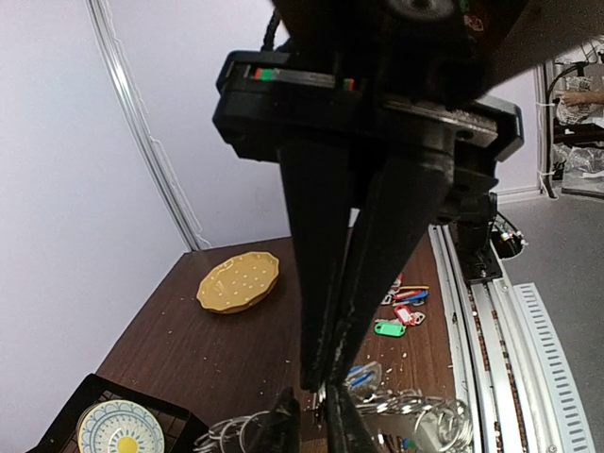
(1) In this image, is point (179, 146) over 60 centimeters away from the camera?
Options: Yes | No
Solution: Yes
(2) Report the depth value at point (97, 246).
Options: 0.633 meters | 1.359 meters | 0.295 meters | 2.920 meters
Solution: 0.633 meters
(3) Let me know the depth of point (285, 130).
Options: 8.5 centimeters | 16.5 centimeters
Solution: 8.5 centimeters
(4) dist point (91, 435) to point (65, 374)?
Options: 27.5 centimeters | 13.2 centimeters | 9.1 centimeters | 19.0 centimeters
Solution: 27.5 centimeters
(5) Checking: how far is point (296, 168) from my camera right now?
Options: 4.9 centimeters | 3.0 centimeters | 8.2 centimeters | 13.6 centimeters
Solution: 8.2 centimeters
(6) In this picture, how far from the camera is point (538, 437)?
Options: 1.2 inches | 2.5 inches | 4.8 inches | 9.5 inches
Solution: 9.5 inches
